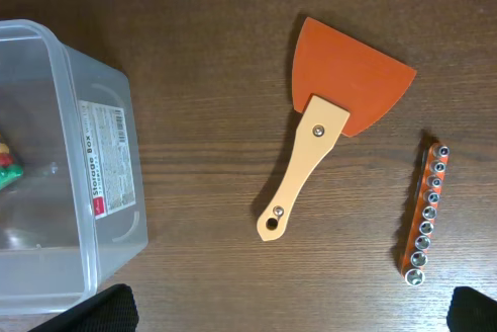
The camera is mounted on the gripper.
If you push the scraper toward the centre of the photo, on which side of it are you, right or left?
Answer:
Right.
If the gripper swept sideways toward the scraper, which of its sides, right or left, would the gripper reach last, as seen from the camera?
Answer:
Right.
